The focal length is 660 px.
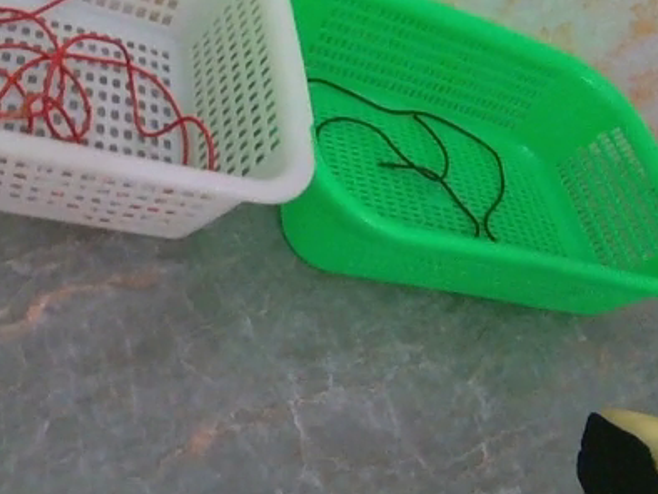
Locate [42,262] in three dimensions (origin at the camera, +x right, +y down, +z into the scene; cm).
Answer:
(-16.3, 0.9, 35.9)

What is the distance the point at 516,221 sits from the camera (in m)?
0.607

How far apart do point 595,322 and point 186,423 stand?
384 mm

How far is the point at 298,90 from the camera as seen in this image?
38.5cm

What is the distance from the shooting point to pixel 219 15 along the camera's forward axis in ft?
1.557

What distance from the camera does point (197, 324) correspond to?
0.389 meters

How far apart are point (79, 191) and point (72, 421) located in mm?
116

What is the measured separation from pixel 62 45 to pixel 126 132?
0.243 feet

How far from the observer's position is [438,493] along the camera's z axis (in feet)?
1.355

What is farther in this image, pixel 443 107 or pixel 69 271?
pixel 443 107

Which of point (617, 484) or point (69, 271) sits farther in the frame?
point (69, 271)

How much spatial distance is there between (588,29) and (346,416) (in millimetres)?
438

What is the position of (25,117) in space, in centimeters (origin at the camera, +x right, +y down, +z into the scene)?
(-19.3, -8.2, 39.6)

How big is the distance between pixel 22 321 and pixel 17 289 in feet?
0.063

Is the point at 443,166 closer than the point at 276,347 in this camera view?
No

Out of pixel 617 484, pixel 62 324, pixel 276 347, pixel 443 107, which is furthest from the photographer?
pixel 443 107

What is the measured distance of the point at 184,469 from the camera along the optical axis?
341 mm

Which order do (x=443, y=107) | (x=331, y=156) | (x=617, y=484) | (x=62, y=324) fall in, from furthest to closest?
(x=443, y=107)
(x=331, y=156)
(x=62, y=324)
(x=617, y=484)

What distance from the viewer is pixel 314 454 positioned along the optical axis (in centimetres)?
38.4

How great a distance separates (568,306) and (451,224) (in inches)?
4.28

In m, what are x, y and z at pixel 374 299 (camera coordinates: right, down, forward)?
(0.031, 0.037, 0.474)

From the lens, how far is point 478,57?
0.602m

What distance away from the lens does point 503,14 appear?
23.22 inches
